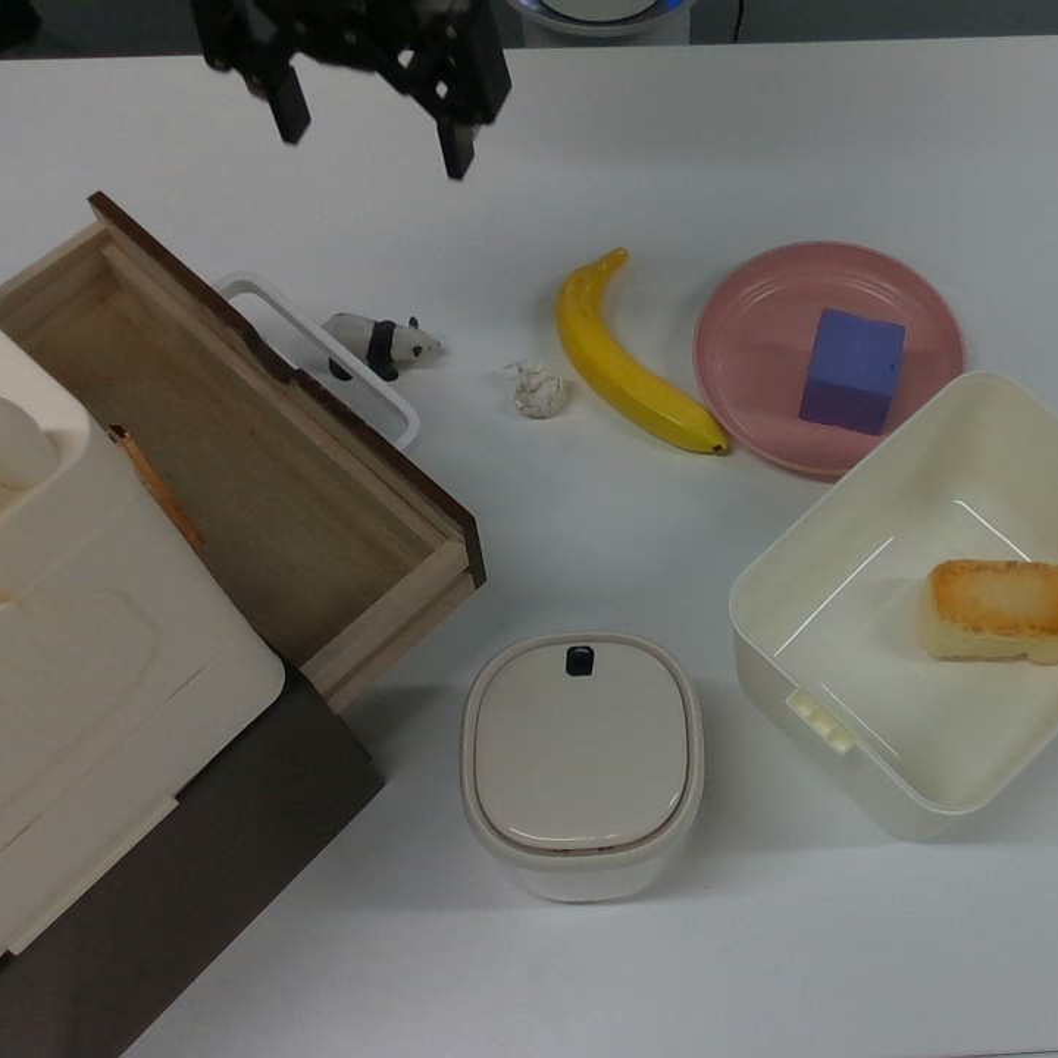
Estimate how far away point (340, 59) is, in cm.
62.3
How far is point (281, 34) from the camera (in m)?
0.610
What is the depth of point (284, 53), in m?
0.622
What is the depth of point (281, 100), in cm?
66.4
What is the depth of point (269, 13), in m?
0.611
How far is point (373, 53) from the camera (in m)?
0.605
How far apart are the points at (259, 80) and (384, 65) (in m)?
0.082
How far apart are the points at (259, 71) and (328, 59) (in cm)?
4.3
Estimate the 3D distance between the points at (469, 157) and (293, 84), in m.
0.101
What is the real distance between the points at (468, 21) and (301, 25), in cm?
7.8
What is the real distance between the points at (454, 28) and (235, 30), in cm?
13.9
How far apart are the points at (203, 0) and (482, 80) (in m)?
0.136
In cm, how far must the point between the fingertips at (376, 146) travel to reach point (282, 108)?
4.9
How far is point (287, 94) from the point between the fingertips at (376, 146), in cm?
5.0
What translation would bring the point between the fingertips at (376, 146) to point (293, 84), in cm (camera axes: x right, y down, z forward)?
-3.9, -2.8, -1.4
